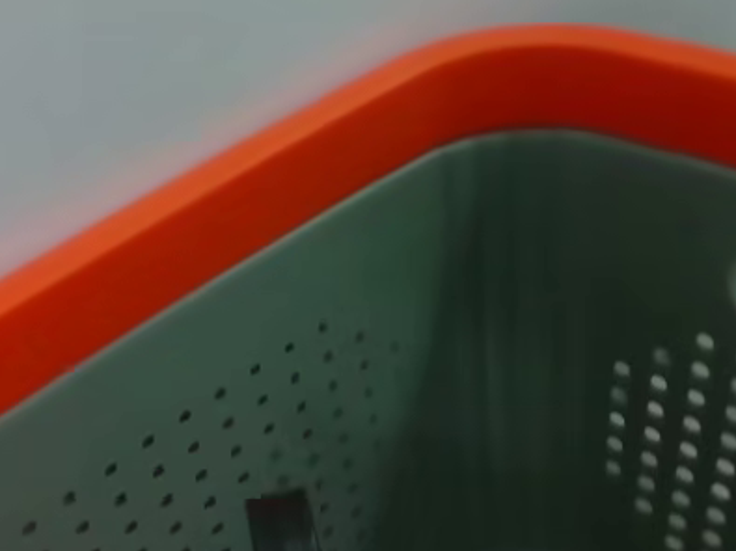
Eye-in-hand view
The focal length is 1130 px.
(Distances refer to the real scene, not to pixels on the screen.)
- the spot at pixel (90, 507) / the spot at pixel (461, 367) distance: 11 cm.
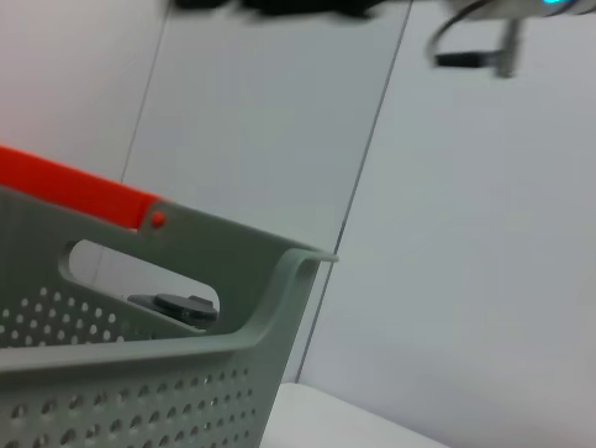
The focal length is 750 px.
- the spot at pixel (249, 404) / the spot at pixel (268, 91) distance: 44 cm.
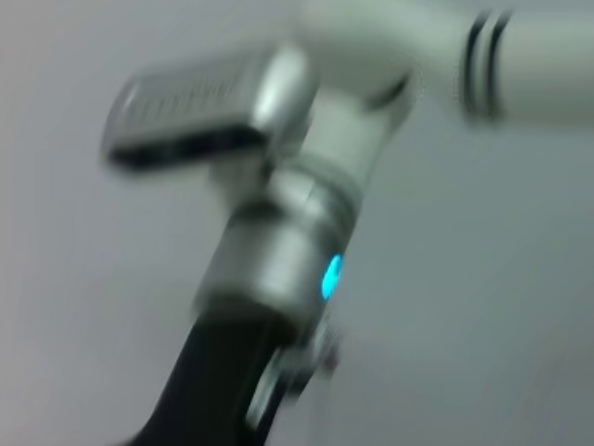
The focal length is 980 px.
- the spot at pixel (585, 246) / the spot at pixel (148, 249) distance: 35 cm.
